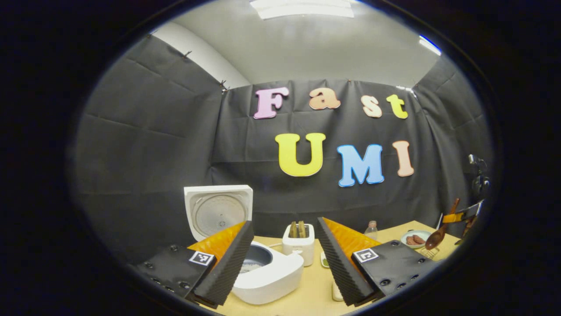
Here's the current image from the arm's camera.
Query: What's the distance from my viewpoint to point [240, 203]? A rough figure will do. Write numbers in words.
Result: forty-nine centimetres
Query: how far away is point [190, 238] from the camera in this shot
A rough figure will do. Write numbers in words.
Result: seventy centimetres
Query: Measure the straight-line distance from point [257, 220] to point [274, 174]. A rough figure will do. Write numbers in words.
Result: forty centimetres
Query: Say the depth of point [187, 213]. A rough figure will do. Write numbers in words.
Result: thirty-four centimetres
Query: Judging from the image, how far is point [240, 203] from point [190, 238]? A rough figure will do. Write numbers in words.
Result: seventy-two centimetres
Query: distance camera point [395, 138]
A rough figure will do. Write numbers in words.
Result: eighty-four centimetres
